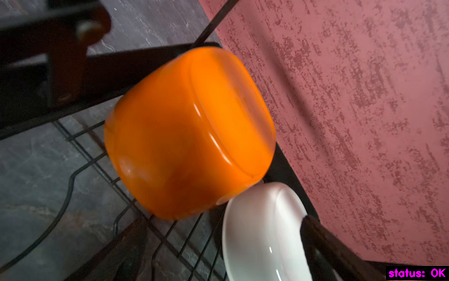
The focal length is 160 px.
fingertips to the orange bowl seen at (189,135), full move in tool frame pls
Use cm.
1.5 cm left, 5.3 cm up and 0.8 cm forward

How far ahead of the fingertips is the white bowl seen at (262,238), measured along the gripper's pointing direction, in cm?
~1.6 cm

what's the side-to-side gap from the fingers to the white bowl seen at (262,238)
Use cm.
3.4 cm right

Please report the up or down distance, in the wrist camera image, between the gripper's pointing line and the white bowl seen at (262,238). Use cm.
3.7 cm down

